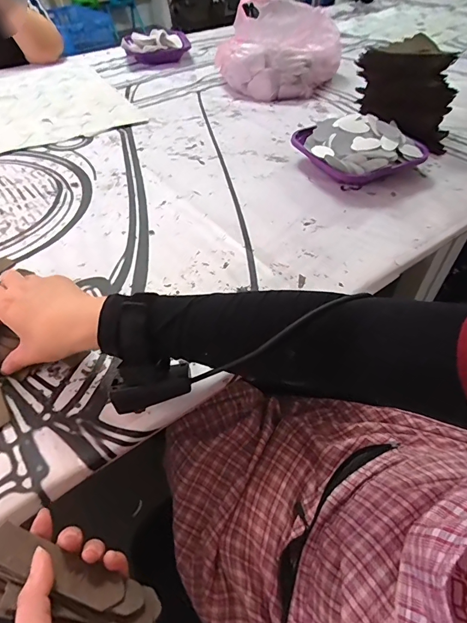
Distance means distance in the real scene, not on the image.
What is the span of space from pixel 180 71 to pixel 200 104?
0.695 feet

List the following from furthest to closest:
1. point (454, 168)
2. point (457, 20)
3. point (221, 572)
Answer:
point (457, 20), point (454, 168), point (221, 572)

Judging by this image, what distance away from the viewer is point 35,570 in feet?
0.825

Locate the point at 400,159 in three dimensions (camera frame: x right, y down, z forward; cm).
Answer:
(27.0, -24.8, 63.4)

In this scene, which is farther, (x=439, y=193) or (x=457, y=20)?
(x=457, y=20)

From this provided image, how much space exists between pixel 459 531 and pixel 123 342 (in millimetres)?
246

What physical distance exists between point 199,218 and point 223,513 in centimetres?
38.9

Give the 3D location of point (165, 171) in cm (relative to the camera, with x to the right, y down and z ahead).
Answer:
(-11.7, -23.9, 66.2)

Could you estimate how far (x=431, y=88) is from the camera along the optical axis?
649 millimetres

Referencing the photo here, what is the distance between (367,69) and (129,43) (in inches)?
26.60

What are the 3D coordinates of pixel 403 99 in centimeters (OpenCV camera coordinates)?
(30.3, -37.7, 69.4)

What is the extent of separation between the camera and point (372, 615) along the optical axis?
300 millimetres

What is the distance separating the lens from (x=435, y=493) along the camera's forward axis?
345 millimetres

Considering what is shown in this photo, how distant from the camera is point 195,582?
428 millimetres

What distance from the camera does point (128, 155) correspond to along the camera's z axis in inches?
27.82

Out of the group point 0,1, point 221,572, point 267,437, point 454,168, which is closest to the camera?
point 221,572

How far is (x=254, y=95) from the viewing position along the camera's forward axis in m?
0.869

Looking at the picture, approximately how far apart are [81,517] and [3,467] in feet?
2.281

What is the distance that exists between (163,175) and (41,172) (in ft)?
0.704

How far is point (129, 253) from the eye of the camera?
52.6 centimetres

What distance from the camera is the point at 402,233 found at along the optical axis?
0.567m

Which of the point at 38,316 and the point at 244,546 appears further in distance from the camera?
the point at 244,546

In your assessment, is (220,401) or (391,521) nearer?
(391,521)
